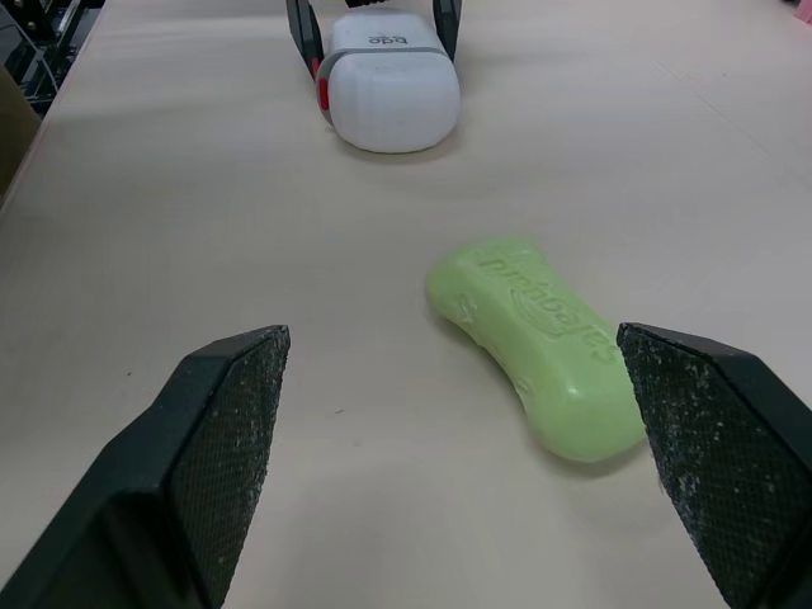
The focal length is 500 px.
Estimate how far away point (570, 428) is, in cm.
14.0
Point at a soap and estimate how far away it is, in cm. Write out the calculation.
Location: (541, 343)
Edges: (509, 376), (592, 309)
Apparent span = sqrt((592 - 509)^2 + (376 - 309)^2) = 107 px
Actual span: about 3.6 cm
Distance from the camera = focal length * actual span / apparent span = 500 * 3.6 / 107 = 16.8 cm
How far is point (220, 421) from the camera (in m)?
0.068
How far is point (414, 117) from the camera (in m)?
0.247
